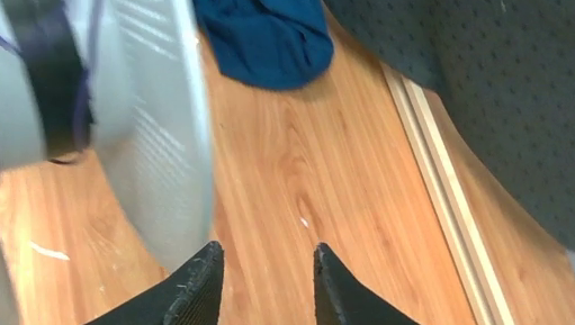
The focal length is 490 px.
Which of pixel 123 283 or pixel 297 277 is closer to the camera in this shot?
pixel 123 283

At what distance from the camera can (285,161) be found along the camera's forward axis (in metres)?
0.528

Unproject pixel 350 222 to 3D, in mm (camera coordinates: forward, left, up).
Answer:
(527, -69, -66)

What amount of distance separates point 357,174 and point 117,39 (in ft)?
1.392

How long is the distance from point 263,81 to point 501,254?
35.4 cm

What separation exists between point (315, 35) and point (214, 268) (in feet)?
1.446

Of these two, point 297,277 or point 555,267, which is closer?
point 297,277

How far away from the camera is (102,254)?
16.67 inches

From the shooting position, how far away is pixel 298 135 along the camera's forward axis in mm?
548

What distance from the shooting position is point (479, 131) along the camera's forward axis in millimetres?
547

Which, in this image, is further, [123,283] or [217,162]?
[217,162]

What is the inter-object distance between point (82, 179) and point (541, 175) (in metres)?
0.473

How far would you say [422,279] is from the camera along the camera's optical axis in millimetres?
530

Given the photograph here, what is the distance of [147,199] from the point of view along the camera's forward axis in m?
0.190

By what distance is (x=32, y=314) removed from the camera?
0.385 m

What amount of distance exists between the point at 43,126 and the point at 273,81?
402 millimetres

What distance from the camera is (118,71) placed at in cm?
16.2

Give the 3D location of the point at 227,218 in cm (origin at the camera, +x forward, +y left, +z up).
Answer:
(47.9, 5.9, -5.6)

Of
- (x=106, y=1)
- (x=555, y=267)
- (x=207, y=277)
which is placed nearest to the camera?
(x=207, y=277)

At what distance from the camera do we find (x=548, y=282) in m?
0.592

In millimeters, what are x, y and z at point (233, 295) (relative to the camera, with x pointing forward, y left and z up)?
(450, 51, -126)

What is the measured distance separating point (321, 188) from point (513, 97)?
0.217 meters

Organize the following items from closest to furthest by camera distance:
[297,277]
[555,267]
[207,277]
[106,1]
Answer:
[207,277]
[106,1]
[297,277]
[555,267]
